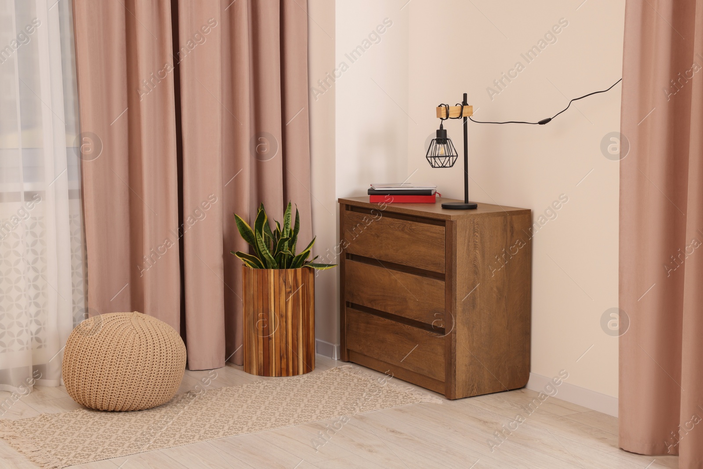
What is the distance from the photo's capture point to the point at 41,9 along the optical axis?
9.57ft

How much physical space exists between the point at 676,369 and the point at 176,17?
8.29ft

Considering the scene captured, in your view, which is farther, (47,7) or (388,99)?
(388,99)

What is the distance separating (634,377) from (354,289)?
1.40 m

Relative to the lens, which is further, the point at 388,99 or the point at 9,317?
the point at 388,99

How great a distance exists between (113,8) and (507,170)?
183 centimetres

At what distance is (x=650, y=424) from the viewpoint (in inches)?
89.7

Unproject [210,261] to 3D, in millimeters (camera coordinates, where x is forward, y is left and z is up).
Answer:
(3285, 648, -125)

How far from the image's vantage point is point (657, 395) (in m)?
2.27

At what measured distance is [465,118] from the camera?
3027 mm

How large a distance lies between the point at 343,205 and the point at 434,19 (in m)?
1.01

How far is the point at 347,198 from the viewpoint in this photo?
3.47 metres

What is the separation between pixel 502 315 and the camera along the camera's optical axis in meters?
2.91

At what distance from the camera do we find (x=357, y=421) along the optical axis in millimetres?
2617

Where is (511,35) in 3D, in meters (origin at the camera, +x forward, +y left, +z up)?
(3.05, -0.68, 0.85)

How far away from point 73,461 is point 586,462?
1607mm

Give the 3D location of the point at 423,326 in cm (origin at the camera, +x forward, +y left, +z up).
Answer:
(299, -30, -38)

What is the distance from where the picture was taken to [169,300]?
10.6 feet

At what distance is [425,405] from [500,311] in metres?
0.49

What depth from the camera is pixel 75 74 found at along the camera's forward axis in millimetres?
3053

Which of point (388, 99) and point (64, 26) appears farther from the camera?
point (388, 99)
